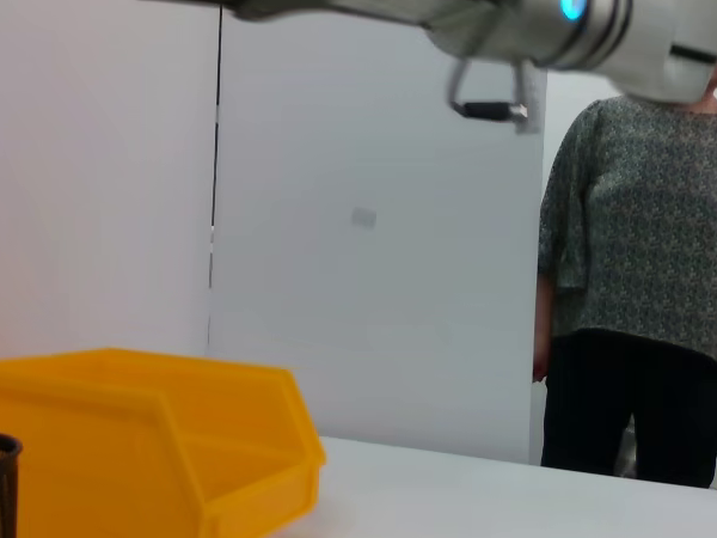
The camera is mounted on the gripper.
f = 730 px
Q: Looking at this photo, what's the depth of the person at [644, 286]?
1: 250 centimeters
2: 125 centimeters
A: 2
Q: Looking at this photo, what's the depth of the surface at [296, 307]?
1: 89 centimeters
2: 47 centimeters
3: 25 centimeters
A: 1
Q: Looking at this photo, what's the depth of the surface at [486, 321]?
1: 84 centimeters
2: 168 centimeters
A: 1
